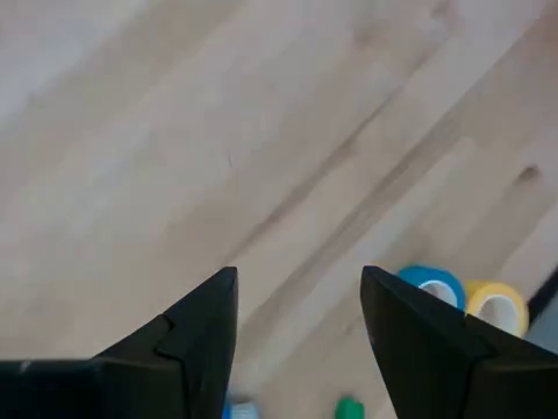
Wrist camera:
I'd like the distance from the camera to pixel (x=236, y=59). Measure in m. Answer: 0.309 m
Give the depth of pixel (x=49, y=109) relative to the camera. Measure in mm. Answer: 274 mm
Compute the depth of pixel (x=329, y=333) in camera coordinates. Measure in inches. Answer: 12.6 in
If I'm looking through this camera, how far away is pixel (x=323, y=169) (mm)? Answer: 323 mm
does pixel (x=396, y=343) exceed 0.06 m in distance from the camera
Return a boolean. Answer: true
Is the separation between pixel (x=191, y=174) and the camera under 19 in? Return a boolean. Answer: true
